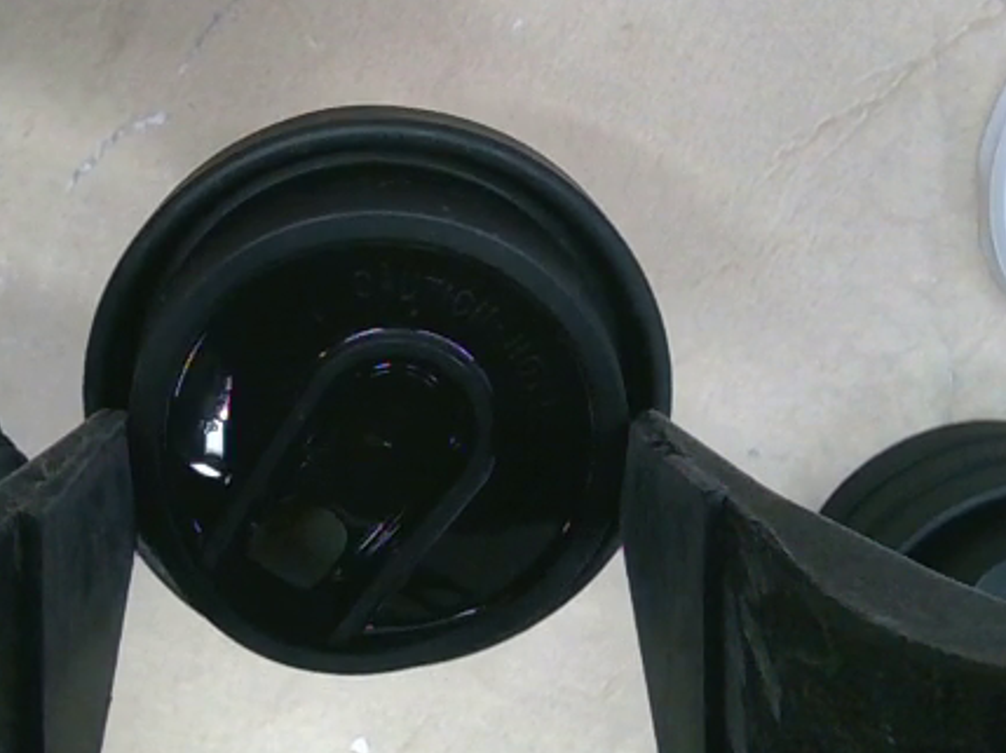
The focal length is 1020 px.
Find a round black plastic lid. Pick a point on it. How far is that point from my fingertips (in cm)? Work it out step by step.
Where the fingertips would meet: pixel (380, 433), depth ≈ 15.0 cm
Round black plastic lid: pixel (383, 353), depth ≈ 13.7 cm
Ahead = object depth - fingertip depth = 13.7 - 15.0 = -1.3 cm
Right of the fingertips ≈ 0.0 cm
Down from the fingertips ≈ -1.2 cm
Distance = sqrt(ahead^2 + right^2 + down^2) = sqrt((-1.3)^2 + 0.0^2 + (-1.2)^2) = 1.8 cm
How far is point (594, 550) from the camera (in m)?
0.15
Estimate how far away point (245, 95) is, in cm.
23.7
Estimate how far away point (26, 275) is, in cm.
25.1
